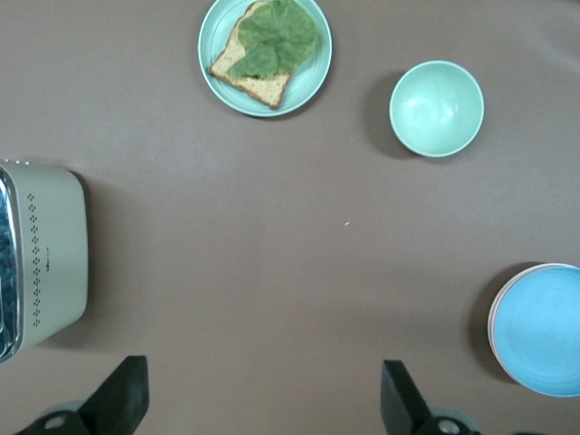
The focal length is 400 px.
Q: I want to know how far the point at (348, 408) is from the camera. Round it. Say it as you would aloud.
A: Sixty-four centimetres
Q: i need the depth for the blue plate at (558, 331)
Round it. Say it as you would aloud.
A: Sixty-two centimetres
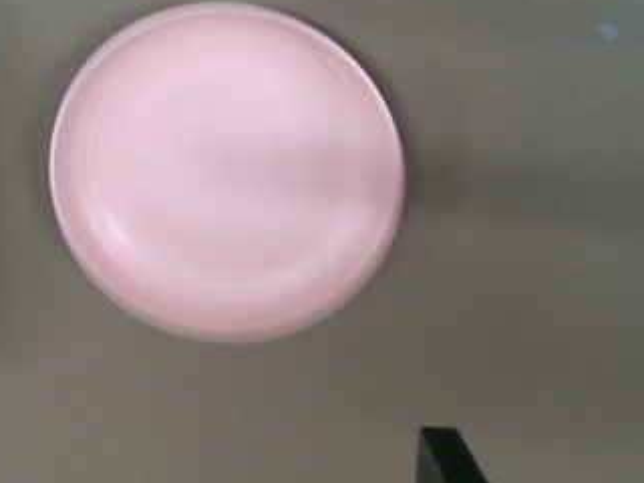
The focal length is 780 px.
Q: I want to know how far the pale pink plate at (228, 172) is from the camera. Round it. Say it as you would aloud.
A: Forty-five centimetres
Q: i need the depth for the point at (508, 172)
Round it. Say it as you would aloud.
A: Forty-six centimetres
